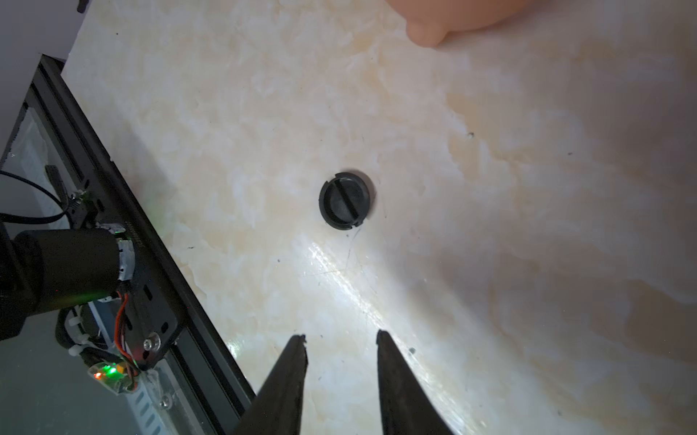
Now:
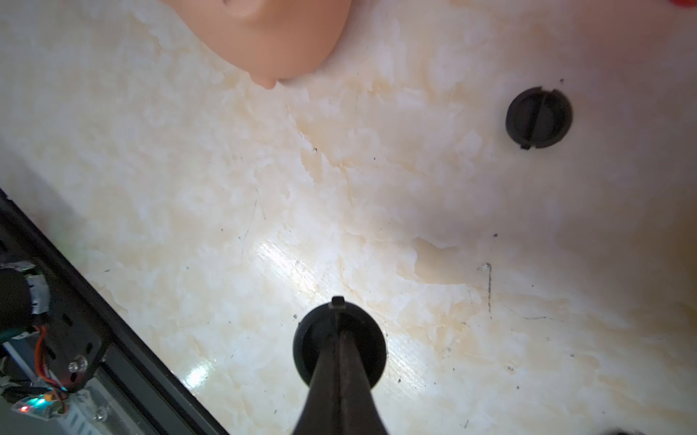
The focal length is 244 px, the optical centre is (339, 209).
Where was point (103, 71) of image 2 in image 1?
[215, 34]
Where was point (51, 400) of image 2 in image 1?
[123, 373]
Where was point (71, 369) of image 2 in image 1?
[145, 346]
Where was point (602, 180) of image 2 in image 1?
out of view
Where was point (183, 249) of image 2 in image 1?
[276, 238]
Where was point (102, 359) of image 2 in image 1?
[175, 342]
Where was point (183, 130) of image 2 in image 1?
[295, 100]
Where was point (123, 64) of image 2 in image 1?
[237, 25]
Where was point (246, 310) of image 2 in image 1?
[345, 327]
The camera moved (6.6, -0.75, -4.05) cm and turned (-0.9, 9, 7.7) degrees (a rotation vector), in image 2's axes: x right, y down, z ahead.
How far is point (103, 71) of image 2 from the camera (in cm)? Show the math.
Same point in image 1: (215, 34)
Lens distortion: small, but non-square pixels can throw off triangulation
Depth by eye ≈ 23.5 cm
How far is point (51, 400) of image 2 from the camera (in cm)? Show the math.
Same point in image 1: (123, 373)
Lens distortion: small, but non-square pixels can throw off triangulation
Depth by eye ≈ 23.3 cm
